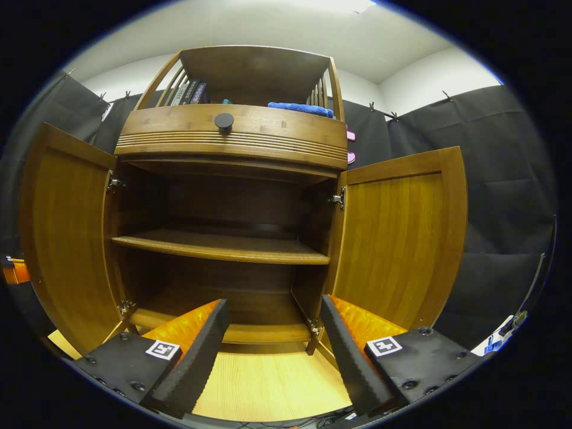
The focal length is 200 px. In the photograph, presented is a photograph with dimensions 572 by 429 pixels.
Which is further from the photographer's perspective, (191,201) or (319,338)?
(191,201)

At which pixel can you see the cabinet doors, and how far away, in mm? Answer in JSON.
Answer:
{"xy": [395, 238], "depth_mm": 264}

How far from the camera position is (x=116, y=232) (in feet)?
1.074

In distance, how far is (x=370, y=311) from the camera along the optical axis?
0.282 m

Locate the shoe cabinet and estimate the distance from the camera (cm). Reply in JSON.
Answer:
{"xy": [232, 197], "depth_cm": 74.2}

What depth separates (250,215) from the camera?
759mm

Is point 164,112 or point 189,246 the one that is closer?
point 164,112

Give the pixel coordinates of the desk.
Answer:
(270, 384)

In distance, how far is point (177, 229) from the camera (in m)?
0.623

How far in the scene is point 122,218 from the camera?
35.6 cm

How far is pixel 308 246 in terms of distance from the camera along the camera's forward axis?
2.034 ft

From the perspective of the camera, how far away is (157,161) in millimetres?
353

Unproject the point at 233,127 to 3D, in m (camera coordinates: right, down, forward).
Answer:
(-0.107, -0.211, 0.354)

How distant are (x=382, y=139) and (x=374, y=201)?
3.716 ft

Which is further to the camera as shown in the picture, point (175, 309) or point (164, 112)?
point (175, 309)

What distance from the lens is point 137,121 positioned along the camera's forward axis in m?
0.286

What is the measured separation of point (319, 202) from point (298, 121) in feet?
0.925

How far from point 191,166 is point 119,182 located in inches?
7.66

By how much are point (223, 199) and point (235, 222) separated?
0.118m

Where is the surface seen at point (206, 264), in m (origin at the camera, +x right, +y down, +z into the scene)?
(-0.337, 0.241, 0.734)
